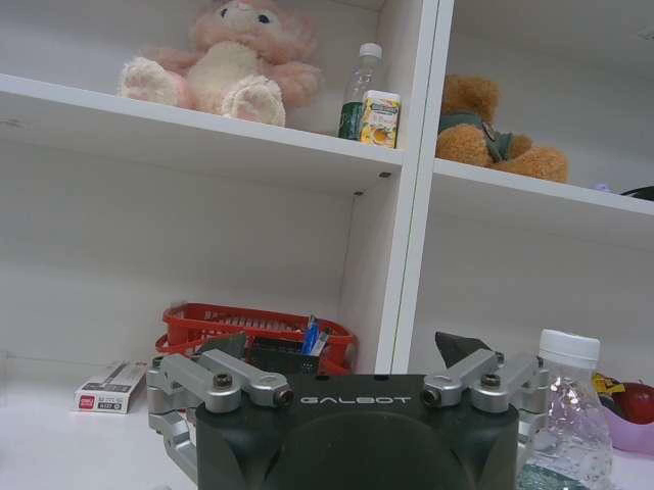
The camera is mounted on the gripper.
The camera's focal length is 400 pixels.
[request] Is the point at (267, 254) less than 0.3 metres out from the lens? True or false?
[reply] false
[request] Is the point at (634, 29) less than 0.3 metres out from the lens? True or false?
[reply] false
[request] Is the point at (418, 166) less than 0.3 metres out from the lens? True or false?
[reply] false
